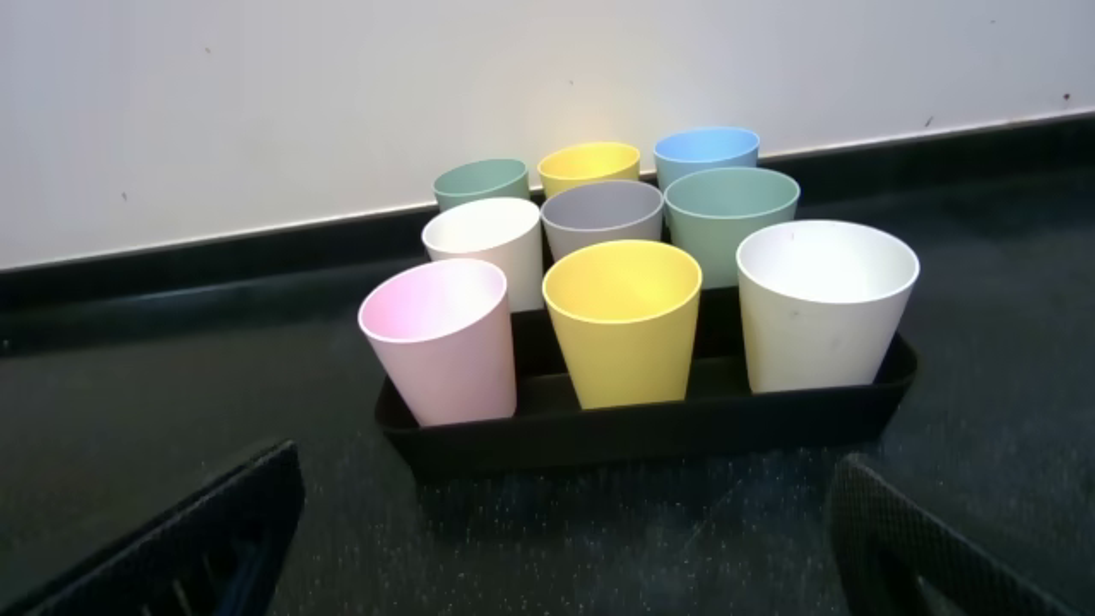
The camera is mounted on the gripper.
Would you mind estimating how wide the pink cup is? A rough figure will do. Not visible? Then just say "missing".
=> 7 cm.
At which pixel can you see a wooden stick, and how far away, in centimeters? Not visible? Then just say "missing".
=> missing
Where in the image do you see a white cup, and how far from the camera (in centimeters)? Not visible? Then just say "missing".
=> column 827, row 303, 24 cm
Where in the image can you see the black tray? Not visible? Then just say "missing".
=> column 651, row 433
